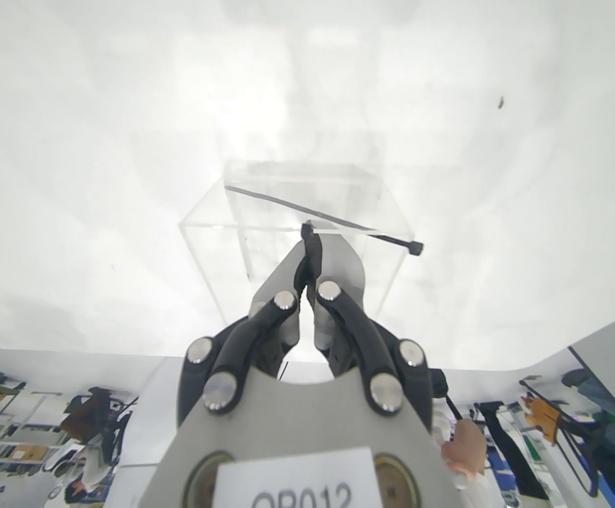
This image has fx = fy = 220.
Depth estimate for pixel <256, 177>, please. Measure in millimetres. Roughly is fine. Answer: 113 mm
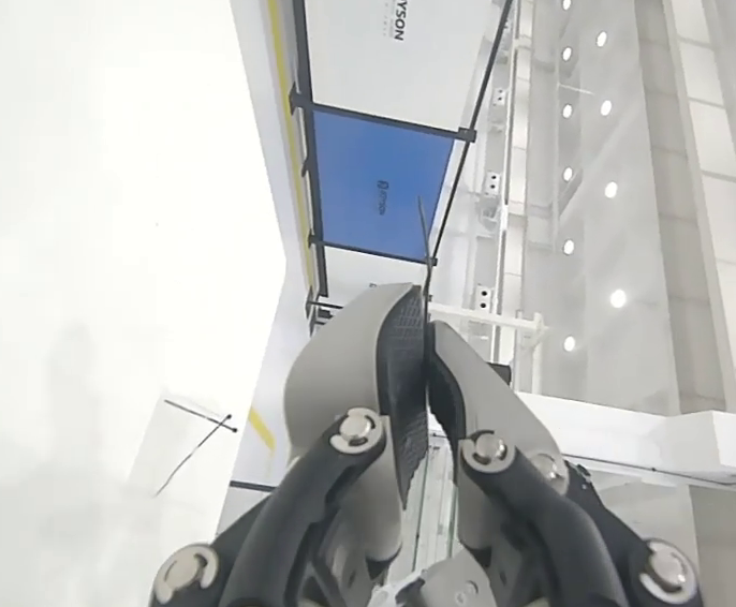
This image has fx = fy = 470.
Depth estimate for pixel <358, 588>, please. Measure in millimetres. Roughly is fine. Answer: 88 mm
